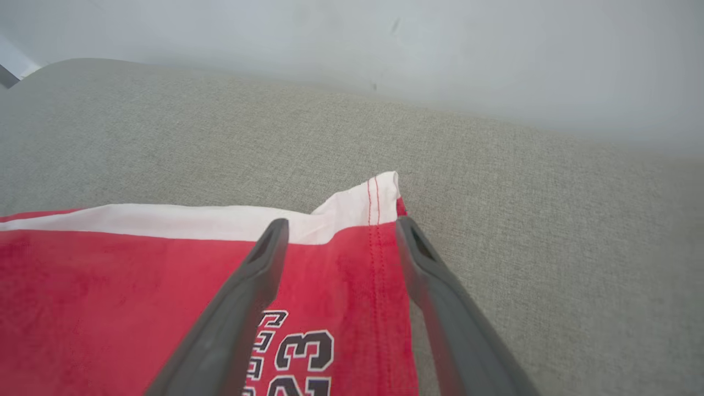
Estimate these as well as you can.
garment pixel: column 110, row 285
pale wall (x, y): column 440, row 44
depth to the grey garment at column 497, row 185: Grey garment not visible
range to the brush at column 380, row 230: No brush in this image
